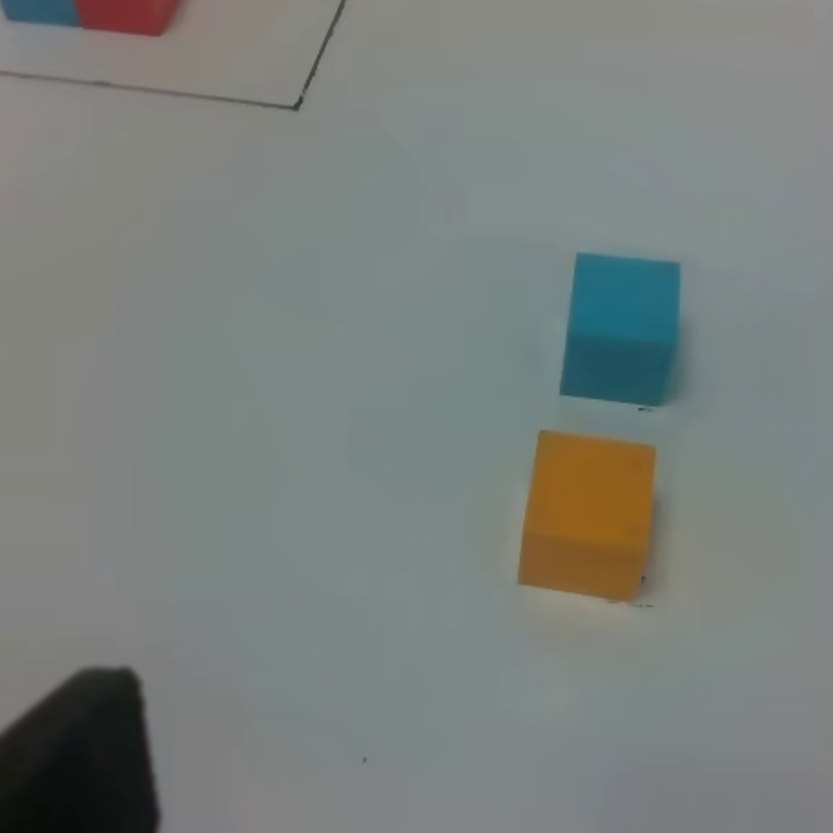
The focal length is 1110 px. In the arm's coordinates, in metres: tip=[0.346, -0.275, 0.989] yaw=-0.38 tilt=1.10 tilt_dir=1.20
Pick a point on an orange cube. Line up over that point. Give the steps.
Orange cube: pixel (587, 511)
Going straight down, the gripper lands: below the image
Error right in the image ~ 0.041 m
Error up in the image ~ 0.152 m
Image right, in the arm's axes = (cos(yaw), sin(yaw)) = (cos(-0.38), sin(-0.38)) = (0.929, -0.371)
Image up, in the arm's axes = (-sin(yaw), cos(yaw)) = (0.371, 0.929)
Move = error right * image right + error up * image up = 0.041 * (0.929, -0.371) + 0.152 * (0.371, 0.929) = (0.094, 0.126) m
Goal = tip + move = (0.346, -0.275) + (0.094, 0.126) = (0.440, -0.149) m
Distance to move = sqrt(0.094**2 + 0.126**2) = 0.157 m
Lined up already (within 0.02 m)? 0.157 >= 0.02, so no
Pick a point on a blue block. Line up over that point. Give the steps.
Blue block: pixel (624, 301)
Going straight down, the gripper lands: below the image
Error right in the image ~ 0.061 m
Error up in the image ~ 0.239 m
Image right, in the arm's axes = (cos(yaw), sin(yaw)) = (cos(-0.38), sin(-0.38)) = (0.929, -0.371)
Image up, in the arm's axes = (-sin(yaw), cos(yaw)) = (0.371, 0.929)
Move = error right * image right + error up * image up = 0.061 * (0.929, -0.371) + 0.239 * (0.371, 0.929) = (0.145, 0.199) m
Goal = tip + move = (0.346, -0.275) + (0.145, 0.199) = (0.491, -0.076) m
Distance to move = sqrt(0.145**2 + 0.199**2) = 0.246 m
Lined up already (within 0.02 m)? 0.246 >= 0.02, so no
